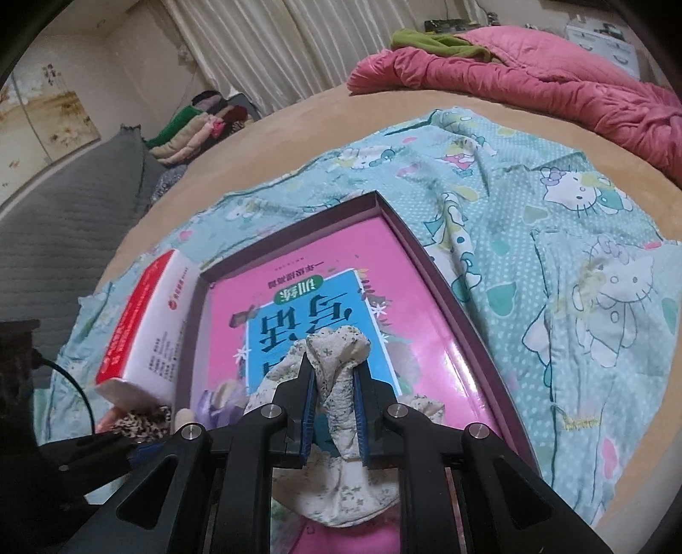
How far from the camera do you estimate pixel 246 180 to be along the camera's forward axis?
1.812 feet

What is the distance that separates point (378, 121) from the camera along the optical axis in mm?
503

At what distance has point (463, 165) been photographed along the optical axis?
276 mm

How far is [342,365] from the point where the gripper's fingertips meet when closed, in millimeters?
26

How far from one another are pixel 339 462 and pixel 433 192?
257mm

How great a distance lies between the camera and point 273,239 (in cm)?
27.4

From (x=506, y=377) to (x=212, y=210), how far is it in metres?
0.577

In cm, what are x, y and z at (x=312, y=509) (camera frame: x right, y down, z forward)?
(-0.9, 8.3, 7.5)

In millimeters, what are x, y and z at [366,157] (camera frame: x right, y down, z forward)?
(49, -217, 384)

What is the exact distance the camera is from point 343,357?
0.102 m

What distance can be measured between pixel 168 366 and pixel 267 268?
14.4 centimetres

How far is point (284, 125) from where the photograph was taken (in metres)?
0.875

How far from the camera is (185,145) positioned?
1.387m

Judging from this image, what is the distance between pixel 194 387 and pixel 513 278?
278 mm

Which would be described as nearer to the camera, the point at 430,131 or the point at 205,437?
the point at 205,437

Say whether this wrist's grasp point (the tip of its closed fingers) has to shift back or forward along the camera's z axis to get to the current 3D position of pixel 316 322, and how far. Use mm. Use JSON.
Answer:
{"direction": "forward", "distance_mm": 81}

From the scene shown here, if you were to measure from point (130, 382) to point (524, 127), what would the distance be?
2.028 feet

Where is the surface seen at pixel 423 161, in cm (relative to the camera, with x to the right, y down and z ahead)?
(11.3, -16.8, 29.8)

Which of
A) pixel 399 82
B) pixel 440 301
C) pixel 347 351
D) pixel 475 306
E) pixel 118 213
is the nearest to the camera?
pixel 347 351

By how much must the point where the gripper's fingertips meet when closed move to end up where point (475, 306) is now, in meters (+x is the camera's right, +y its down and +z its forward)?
(0.088, -0.027, 0.023)

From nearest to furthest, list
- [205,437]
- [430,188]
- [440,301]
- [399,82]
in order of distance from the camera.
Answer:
[205,437], [440,301], [430,188], [399,82]

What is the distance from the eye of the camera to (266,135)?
2.790 ft

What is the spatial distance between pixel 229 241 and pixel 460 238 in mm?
335

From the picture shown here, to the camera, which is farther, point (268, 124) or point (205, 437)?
point (268, 124)

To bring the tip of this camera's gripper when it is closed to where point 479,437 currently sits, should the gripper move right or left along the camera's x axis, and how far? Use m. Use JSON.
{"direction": "right", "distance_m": 0.041}

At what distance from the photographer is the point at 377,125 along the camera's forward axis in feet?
1.594
